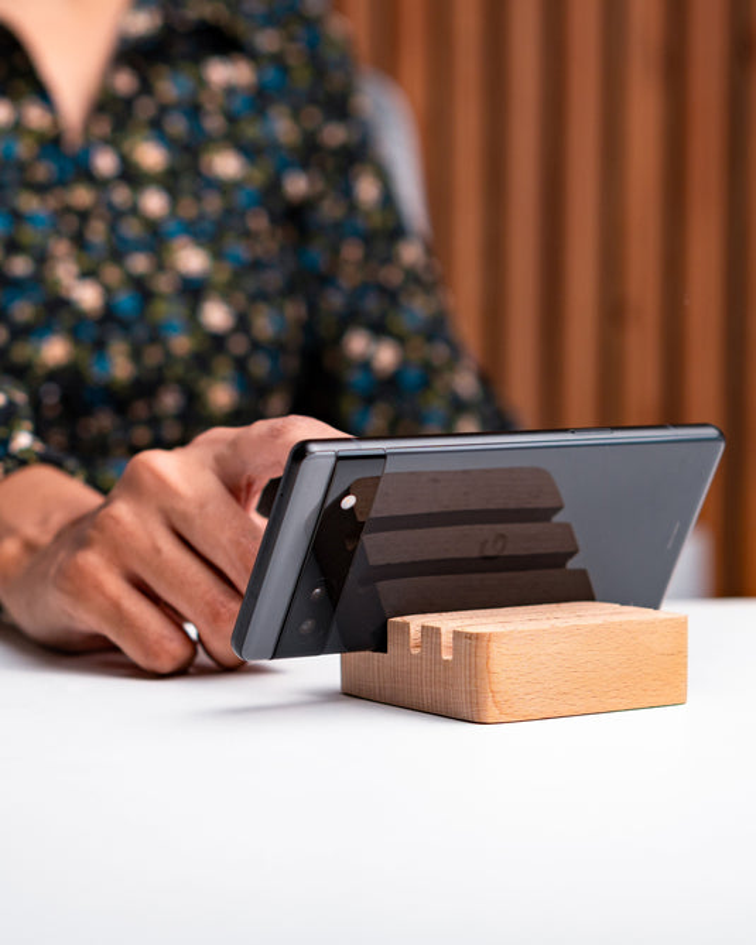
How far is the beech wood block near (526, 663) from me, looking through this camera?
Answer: 20.5 in
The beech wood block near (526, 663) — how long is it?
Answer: 3.7 in
